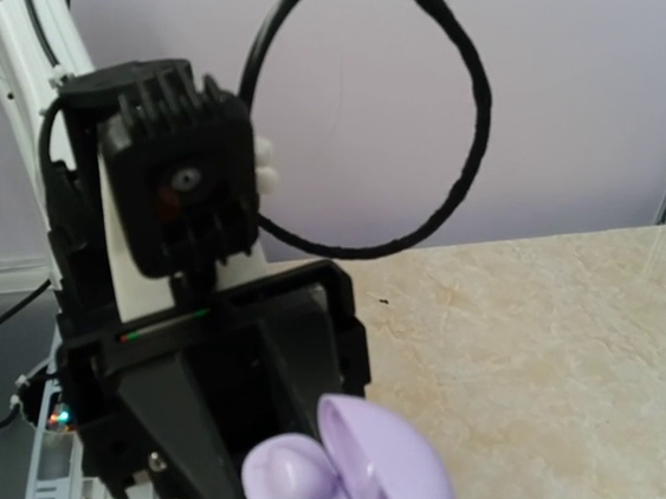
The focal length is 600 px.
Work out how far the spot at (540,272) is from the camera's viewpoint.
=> About 28.2 inches.
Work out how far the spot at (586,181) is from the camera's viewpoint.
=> About 31.8 inches.
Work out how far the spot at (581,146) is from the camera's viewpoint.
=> About 30.3 inches.
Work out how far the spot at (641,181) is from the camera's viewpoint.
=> About 32.7 inches.
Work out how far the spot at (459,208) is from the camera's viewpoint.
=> About 31.3 inches.
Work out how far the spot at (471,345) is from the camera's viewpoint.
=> About 24.2 inches.
